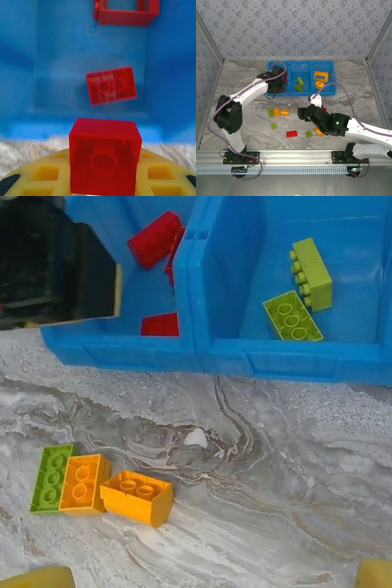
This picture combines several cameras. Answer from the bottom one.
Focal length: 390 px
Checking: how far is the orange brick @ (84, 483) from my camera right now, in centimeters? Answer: 32.5 centimeters
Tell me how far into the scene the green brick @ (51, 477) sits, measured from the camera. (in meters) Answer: 0.345 meters
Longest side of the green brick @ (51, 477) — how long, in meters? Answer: 0.064 meters
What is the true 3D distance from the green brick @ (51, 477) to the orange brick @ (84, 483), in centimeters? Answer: 4.0 centimeters
